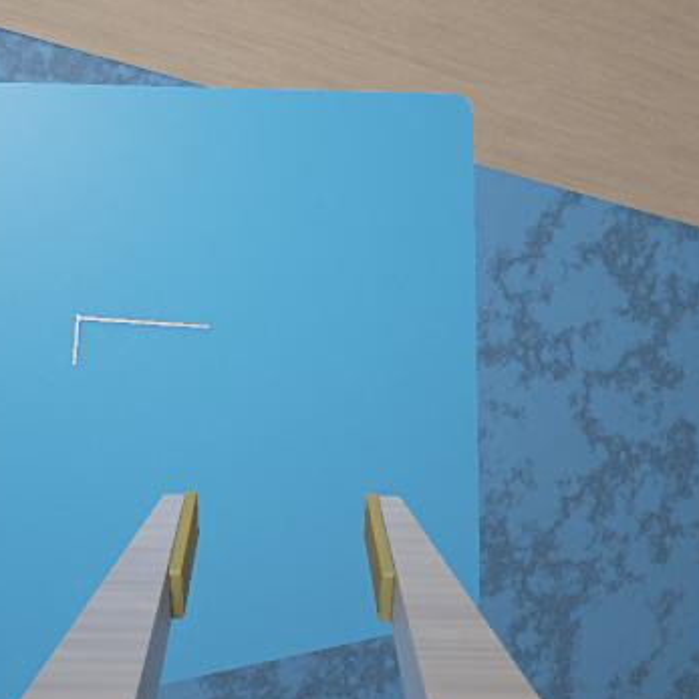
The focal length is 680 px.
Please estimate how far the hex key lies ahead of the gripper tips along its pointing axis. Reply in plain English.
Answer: In the pointing direction, the distance still to close between the jaws and the hex key is 0.260 metres.
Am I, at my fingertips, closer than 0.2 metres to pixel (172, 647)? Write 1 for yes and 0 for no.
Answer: 0
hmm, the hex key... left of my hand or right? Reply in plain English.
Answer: Horizontally, the hex key is offset from the gripper to the left.
